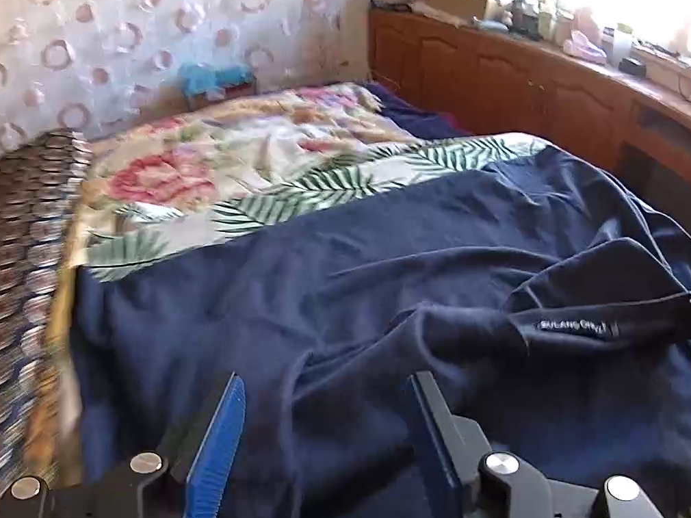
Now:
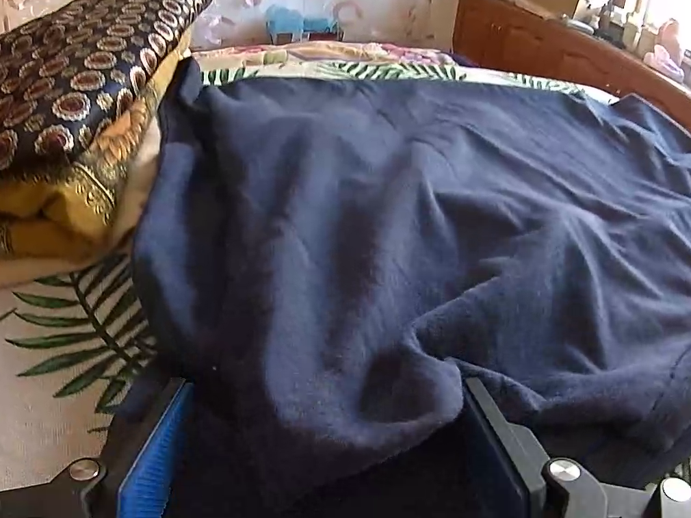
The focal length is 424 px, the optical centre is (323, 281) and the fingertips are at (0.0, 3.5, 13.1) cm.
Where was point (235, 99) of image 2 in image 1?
[136, 308]
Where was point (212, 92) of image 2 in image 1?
[114, 302]
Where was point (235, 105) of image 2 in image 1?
[139, 322]
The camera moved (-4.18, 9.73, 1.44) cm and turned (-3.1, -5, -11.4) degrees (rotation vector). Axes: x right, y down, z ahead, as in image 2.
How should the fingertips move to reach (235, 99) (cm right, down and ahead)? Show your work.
In image 1: (136, 308)
Lens distortion: too large to triangulate
Depth ≈ 23.6 cm
Right of the camera ≈ -5.3 cm
Down from the camera ≈ -11.0 cm
Offset = (right, down, depth) − fingertips = (-5.3, -11.0, 23.6) − (0.0, 3.5, 13.1) = (-5.3, -14.5, 10.5) cm
Is that point where the fingertips would close? no
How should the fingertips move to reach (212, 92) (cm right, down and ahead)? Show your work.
In image 1: (114, 302)
Lens distortion: too large to triangulate
Depth ≈ 23.8 cm
Right of the camera ≈ -6.9 cm
Down from the camera ≈ -11.7 cm
Offset = (right, down, depth) − fingertips = (-6.9, -11.7, 23.8) − (0.0, 3.5, 13.1) = (-6.9, -15.2, 10.7) cm
Is that point where the fingertips would close? no
